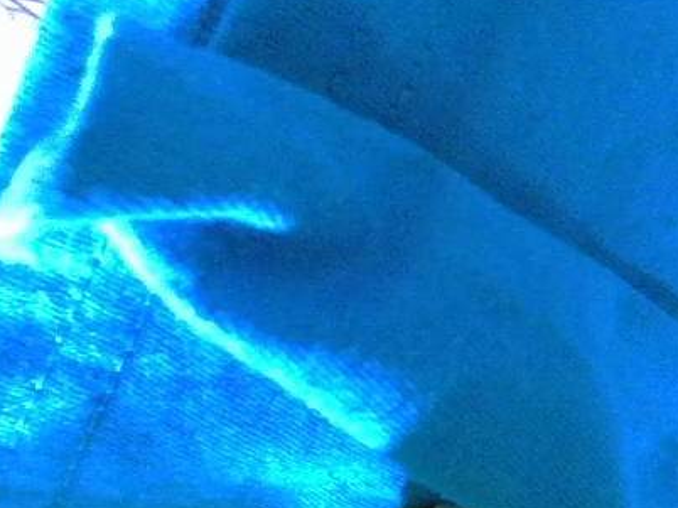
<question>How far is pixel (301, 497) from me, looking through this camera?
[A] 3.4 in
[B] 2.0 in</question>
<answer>[A]</answer>
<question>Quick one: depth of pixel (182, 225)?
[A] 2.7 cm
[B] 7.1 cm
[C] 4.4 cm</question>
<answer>[B]</answer>
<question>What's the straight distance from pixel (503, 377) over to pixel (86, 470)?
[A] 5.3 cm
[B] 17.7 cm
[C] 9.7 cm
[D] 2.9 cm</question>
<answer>[A]</answer>
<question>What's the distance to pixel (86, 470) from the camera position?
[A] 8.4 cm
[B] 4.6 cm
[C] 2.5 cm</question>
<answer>[A]</answer>
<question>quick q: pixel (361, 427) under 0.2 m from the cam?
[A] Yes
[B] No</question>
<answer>[A]</answer>
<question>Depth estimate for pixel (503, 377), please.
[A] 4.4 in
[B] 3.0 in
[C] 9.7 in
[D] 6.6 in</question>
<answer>[B]</answer>
